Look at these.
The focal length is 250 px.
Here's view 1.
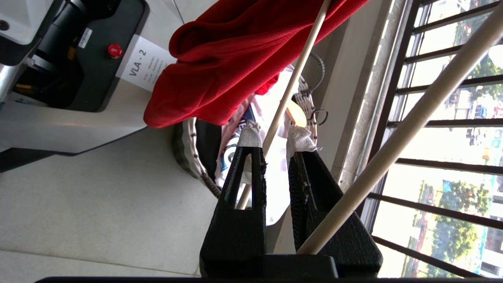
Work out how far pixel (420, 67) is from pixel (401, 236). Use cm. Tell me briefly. Pixel (420, 67) and pixel (401, 236) sit about 68.9 centimetres from each other.
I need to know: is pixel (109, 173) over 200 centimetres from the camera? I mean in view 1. No.
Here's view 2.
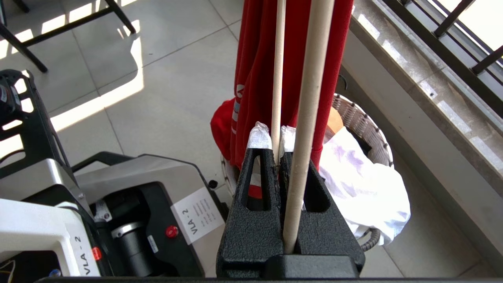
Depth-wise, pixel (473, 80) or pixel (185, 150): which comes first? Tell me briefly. Between pixel (473, 80) and pixel (185, 150), the one more in the foreground is pixel (473, 80).
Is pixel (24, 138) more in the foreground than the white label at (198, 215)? Yes.
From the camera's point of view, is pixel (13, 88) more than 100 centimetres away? No.
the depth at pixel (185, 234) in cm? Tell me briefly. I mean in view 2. Measured from the camera, pixel (185, 234) is 60.2 centimetres away.
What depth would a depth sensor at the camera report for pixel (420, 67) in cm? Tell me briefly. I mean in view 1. The distance from the camera to pixel (420, 67) is 105.9 centimetres.
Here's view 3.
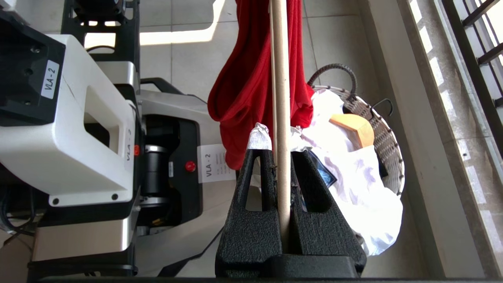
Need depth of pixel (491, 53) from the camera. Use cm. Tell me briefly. Measured from the camera, pixel (491, 53) is 68.4 centimetres away.
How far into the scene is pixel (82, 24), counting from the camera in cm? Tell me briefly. Pixel (82, 24) is at a depth of 55.2 centimetres.
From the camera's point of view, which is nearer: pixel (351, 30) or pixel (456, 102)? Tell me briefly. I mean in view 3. Of pixel (456, 102) and pixel (351, 30), the one nearer the lens is pixel (456, 102).
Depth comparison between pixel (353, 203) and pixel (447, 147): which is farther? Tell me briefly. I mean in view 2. Between pixel (447, 147) and pixel (353, 203), the one that lies farther from the camera is pixel (447, 147).
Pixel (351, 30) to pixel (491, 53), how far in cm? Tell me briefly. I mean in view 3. The direct distance between pixel (351, 30) and pixel (491, 53) works out to 60.6 centimetres.
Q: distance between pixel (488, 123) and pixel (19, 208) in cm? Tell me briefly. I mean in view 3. Taking depth into account, pixel (488, 123) and pixel (19, 208) are 109.5 centimetres apart.
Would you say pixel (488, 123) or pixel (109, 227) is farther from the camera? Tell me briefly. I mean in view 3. Between pixel (488, 123) and pixel (109, 227), the one lying at greater depth is pixel (488, 123).
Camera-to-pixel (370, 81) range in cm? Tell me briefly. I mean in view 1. The depth of pixel (370, 81) is 94.3 centimetres.
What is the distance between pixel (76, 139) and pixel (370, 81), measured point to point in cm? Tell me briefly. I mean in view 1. The segment joining pixel (76, 139) and pixel (370, 81) has a length of 92.6 centimetres.
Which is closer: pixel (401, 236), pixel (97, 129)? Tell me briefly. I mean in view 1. Depth-wise, of pixel (401, 236) and pixel (97, 129), the nearer is pixel (97, 129).
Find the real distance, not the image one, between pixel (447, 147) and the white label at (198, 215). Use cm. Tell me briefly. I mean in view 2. The Euclidean distance from pixel (447, 147) to the white label at (198, 215) measures 68.8 centimetres.
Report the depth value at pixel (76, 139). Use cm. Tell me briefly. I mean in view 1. The camera sees pixel (76, 139) at a depth of 49.9 centimetres.
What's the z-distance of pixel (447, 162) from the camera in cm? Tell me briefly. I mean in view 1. The estimated depth of pixel (447, 162) from the camera is 90.0 centimetres.
